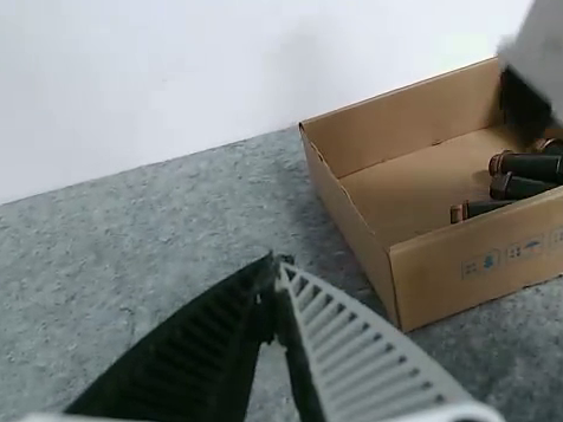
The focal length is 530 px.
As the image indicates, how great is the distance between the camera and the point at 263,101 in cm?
44.6

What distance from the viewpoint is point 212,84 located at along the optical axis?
434 mm

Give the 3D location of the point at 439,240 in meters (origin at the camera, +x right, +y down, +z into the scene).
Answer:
(0.067, 0.013, 0.225)

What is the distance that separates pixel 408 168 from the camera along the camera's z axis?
0.361m

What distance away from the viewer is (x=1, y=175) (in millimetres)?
464

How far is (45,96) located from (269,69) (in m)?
0.179

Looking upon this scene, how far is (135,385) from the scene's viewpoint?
87mm

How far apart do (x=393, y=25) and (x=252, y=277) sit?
35.2 cm

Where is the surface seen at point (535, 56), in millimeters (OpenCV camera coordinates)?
(93, -57, 190)

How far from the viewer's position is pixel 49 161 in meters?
0.461

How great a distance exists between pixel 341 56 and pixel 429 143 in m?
0.112

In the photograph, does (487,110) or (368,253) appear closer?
(368,253)

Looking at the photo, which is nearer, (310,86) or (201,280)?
(201,280)

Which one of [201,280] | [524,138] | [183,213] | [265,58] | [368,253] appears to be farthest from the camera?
[265,58]

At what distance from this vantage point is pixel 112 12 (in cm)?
39.7

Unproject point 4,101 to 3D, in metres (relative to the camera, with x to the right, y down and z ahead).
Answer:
(-0.219, -0.087, 0.428)

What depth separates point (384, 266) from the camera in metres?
0.236

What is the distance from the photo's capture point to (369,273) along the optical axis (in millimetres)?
277

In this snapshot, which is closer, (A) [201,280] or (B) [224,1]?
(A) [201,280]

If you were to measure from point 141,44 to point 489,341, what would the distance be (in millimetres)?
325

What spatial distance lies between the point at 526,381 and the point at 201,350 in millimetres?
174

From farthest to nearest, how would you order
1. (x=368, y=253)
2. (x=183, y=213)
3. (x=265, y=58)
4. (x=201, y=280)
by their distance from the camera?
(x=265, y=58) > (x=183, y=213) > (x=201, y=280) > (x=368, y=253)

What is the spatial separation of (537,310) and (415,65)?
258 millimetres
